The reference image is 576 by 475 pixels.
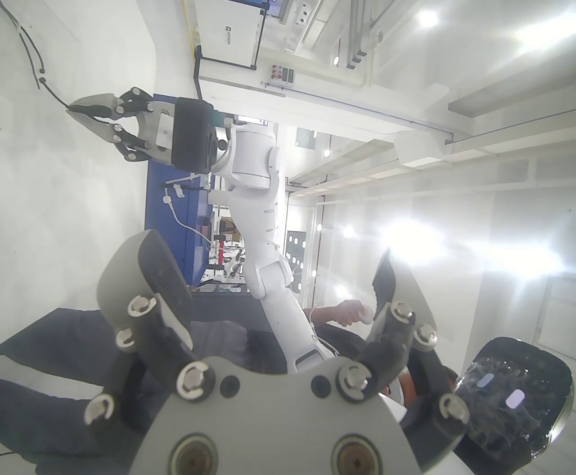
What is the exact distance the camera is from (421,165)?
15.244 ft

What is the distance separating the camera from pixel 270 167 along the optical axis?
373mm

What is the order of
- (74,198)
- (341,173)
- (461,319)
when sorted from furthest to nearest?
1. (341,173)
2. (461,319)
3. (74,198)

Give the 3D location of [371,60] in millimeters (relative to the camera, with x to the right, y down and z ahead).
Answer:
(1819, -3517, 4091)

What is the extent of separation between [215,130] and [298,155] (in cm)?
758.7

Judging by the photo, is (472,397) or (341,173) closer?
(472,397)

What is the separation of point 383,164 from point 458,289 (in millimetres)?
3227

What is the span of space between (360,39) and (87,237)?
5327mm

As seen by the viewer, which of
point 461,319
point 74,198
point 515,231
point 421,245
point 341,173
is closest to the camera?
point 74,198

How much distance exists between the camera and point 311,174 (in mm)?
7594

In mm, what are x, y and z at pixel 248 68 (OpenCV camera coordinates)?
(-592, -3132, 3882)

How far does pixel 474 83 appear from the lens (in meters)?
3.60

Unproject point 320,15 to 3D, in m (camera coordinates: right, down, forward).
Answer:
(0.843, -4.669, 4.225)

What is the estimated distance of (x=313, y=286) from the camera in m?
8.07

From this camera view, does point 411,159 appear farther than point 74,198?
Yes

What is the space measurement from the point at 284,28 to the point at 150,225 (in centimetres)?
582.6

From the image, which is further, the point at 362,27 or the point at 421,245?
the point at 421,245

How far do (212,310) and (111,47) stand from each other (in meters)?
2.06

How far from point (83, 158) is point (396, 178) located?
21.092ft

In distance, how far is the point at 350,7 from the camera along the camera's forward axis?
391.1cm

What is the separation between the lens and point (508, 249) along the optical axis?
364.6 cm

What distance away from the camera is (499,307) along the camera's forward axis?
3699mm

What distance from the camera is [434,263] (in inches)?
182.49
